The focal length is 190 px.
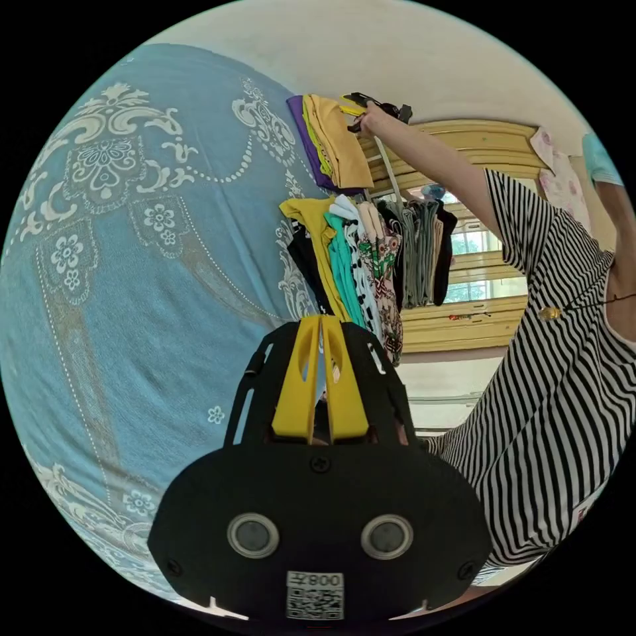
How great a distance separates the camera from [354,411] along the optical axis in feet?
0.222

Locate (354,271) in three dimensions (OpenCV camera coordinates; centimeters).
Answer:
(6.1, -9.1, 31.4)

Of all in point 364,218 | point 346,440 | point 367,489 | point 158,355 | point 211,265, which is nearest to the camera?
point 367,489

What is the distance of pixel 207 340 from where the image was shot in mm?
175

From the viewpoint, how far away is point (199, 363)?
0.541ft

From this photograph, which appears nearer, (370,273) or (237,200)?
(237,200)

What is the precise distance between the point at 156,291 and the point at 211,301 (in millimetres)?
61

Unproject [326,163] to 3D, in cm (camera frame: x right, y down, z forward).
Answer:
(1.8, -39.1, 35.1)

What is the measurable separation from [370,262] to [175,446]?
1.172 ft

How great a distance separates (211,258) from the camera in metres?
0.179

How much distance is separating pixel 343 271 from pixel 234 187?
21.8cm

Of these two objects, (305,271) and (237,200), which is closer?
(237,200)

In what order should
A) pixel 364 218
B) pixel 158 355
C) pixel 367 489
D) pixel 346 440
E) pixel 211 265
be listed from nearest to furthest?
pixel 367 489 < pixel 346 440 < pixel 158 355 < pixel 211 265 < pixel 364 218

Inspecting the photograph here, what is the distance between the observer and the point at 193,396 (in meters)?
0.154

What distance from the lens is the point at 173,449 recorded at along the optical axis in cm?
12.3

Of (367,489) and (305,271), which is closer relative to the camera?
(367,489)

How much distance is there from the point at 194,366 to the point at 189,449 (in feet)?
0.297

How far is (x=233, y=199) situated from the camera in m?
0.196

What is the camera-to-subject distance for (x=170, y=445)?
12.2cm

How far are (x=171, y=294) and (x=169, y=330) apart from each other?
3.4cm

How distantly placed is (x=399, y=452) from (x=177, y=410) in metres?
0.190

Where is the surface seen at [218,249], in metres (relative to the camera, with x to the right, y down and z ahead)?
(-0.116, -0.086, 0.187)

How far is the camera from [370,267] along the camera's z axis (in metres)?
0.294
